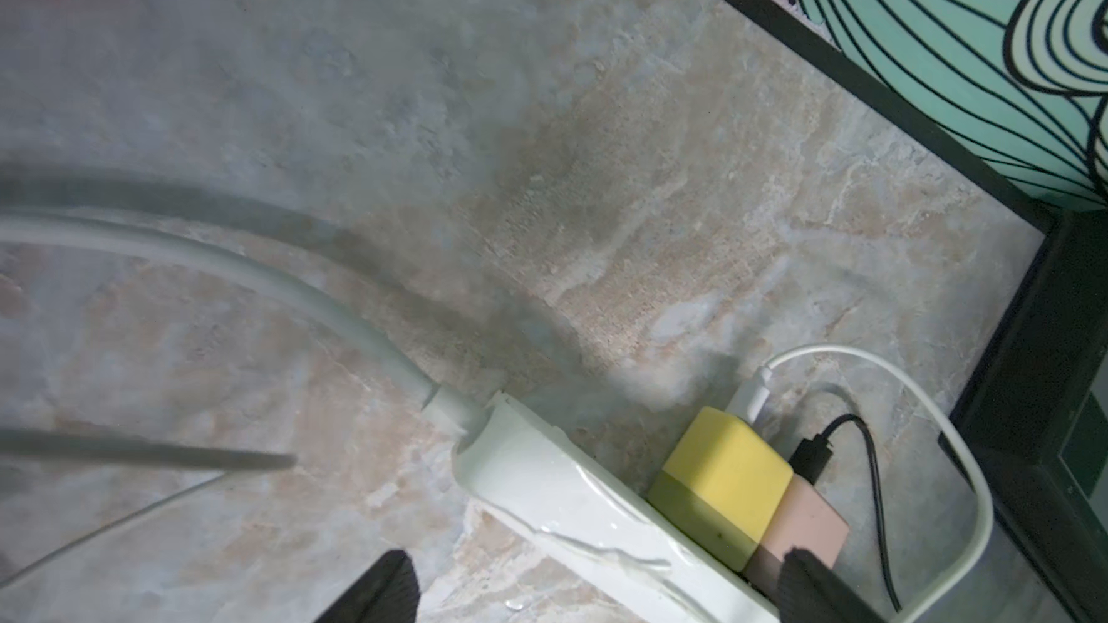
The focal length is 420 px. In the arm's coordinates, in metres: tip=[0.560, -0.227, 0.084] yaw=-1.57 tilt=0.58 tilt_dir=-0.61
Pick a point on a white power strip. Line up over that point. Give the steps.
White power strip: pixel (540, 484)
Spot straight below the gripper: (558, 517)
Gap right in the picture ≈ -0.005 m
Gap up in the picture ≈ 0.010 m
Picture right, in the arm's axes = (cos(yaw), sin(yaw)) = (cos(-1.57), sin(-1.57)) = (0.001, -1.000)
Picture up, in the arm's axes = (-sin(yaw), cos(yaw)) = (1.000, 0.001)
Move = gap right · picture right + gap up · picture up = -0.005 · (0.001, -1.000) + 0.010 · (1.000, 0.001) = (0.010, 0.005) m
Goal = tip + move = (0.560, -0.227) + (0.010, 0.005) = (0.570, -0.222) m
Distance to move = √(0.010² + 0.005²) = 0.011 m
Lined up before the move (within 0.02 m)? 0.011 < 0.02, so yes
